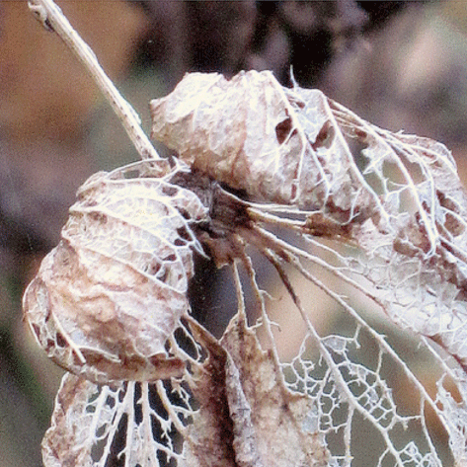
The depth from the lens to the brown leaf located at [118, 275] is 13 cm.
